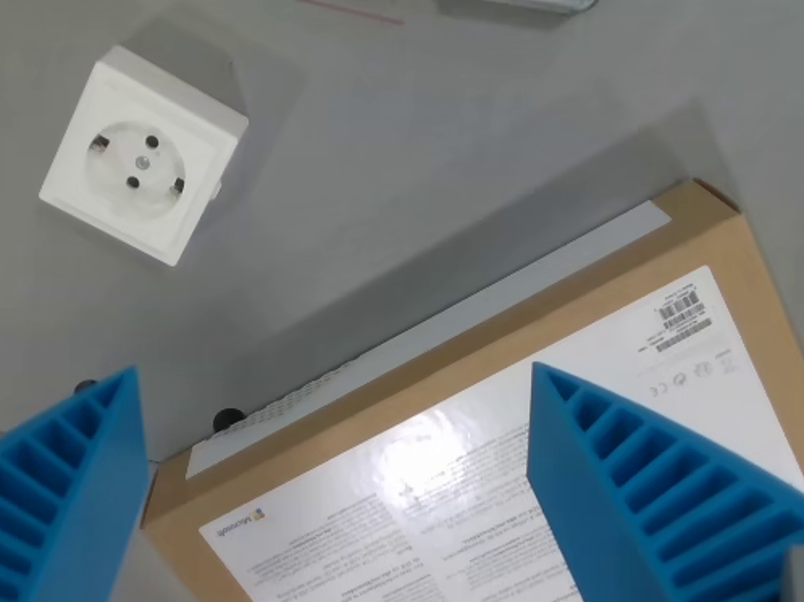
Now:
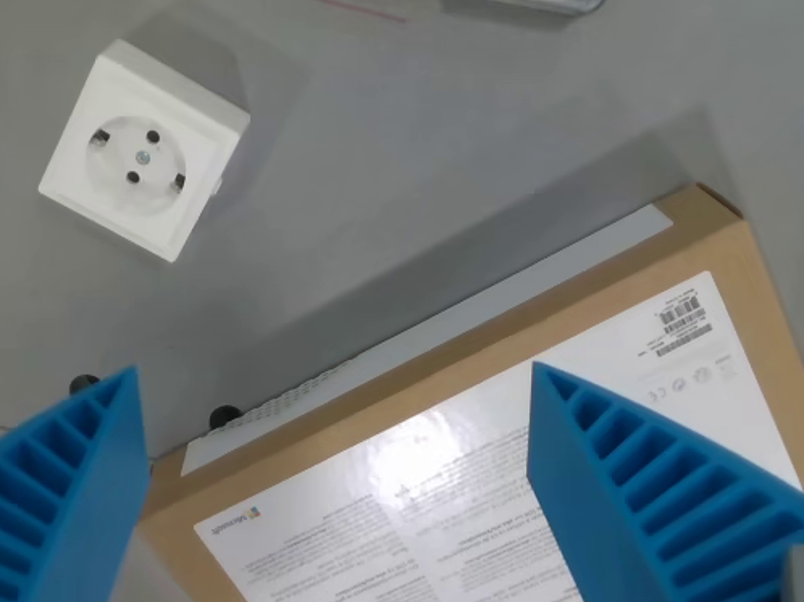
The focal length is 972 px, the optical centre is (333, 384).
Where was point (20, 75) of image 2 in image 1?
[19, 83]
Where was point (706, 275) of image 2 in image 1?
[704, 269]
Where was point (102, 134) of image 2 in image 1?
[101, 140]
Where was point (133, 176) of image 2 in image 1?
[133, 181]
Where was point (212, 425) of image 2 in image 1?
[216, 428]
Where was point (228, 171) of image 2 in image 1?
[227, 175]
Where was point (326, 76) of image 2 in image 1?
[323, 79]
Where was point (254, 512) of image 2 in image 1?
[259, 514]
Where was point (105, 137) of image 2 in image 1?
[105, 143]
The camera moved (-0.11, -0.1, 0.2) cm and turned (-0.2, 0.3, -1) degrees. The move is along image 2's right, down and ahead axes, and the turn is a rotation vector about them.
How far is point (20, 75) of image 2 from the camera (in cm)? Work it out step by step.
In image 1: (19, 83)
Lens distortion: small
Without the rotation = (19, 83) rotated by (0.2, -0.3, 1) degrees = (18, 73)
Disparity in x = 18 - 20 = -2 px, too small to triangulate
Depth: about 42.1 cm
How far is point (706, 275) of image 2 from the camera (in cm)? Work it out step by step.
In image 1: (704, 269)
Lens distortion: small
Without the rotation = (704, 269) rotated by (0.2, -0.3, 1) degrees = (700, 272)
Disparity in x = 700 - 706 = -6 px, too small to triangulate
Depth: about 39.7 cm
